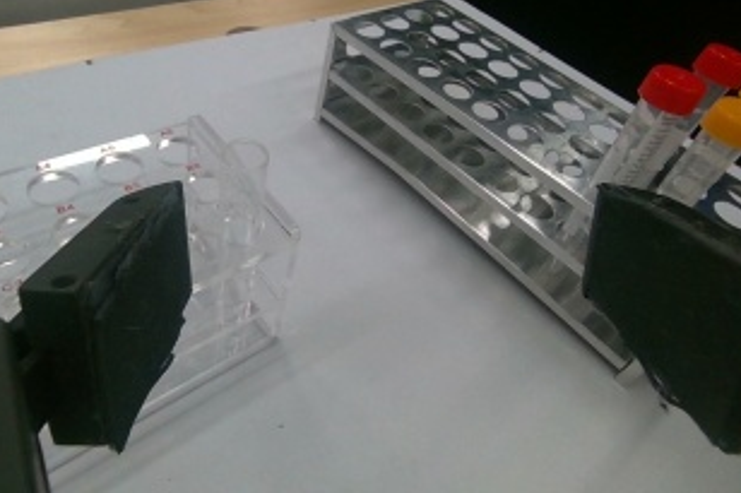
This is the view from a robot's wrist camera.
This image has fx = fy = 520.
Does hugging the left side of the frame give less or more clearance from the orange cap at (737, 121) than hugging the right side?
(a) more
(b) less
a
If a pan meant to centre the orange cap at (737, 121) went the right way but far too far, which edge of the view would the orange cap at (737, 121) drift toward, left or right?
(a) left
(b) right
a
